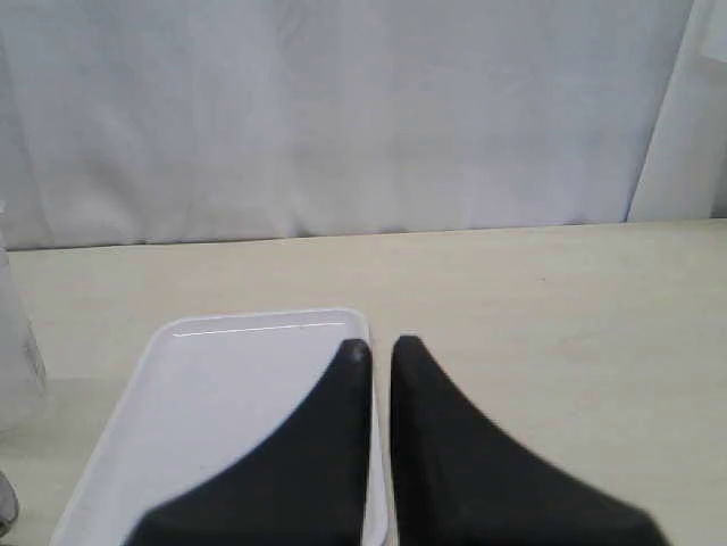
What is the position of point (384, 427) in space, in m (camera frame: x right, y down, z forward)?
(0.016, 0.128, 0.405)

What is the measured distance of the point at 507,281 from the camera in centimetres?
59.9

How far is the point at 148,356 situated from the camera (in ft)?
1.595

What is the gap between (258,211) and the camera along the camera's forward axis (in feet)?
2.306

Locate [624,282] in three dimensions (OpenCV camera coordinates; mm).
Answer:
(272, 34, 586)

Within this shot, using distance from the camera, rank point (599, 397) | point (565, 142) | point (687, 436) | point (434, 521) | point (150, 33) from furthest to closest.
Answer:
point (565, 142), point (150, 33), point (599, 397), point (687, 436), point (434, 521)

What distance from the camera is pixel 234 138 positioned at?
0.653 metres

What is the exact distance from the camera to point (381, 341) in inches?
20.03

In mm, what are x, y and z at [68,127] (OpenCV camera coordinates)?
(-335, -138, 645)

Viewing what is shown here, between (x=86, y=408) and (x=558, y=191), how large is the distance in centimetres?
55.9

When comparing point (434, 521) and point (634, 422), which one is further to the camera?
point (634, 422)

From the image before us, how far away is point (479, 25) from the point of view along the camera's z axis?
1.949ft

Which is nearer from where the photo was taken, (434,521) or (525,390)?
(434,521)

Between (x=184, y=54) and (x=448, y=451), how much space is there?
61.6cm

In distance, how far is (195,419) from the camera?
428 millimetres

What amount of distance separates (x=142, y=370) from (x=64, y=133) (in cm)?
33.5

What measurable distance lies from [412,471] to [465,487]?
0.024 meters

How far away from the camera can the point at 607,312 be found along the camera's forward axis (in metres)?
0.537

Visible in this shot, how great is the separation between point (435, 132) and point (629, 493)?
42.4cm

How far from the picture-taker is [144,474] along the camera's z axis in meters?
0.381

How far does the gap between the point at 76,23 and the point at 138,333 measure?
33.0cm

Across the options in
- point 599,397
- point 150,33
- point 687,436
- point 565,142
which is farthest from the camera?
point 565,142

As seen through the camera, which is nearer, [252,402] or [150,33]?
[252,402]
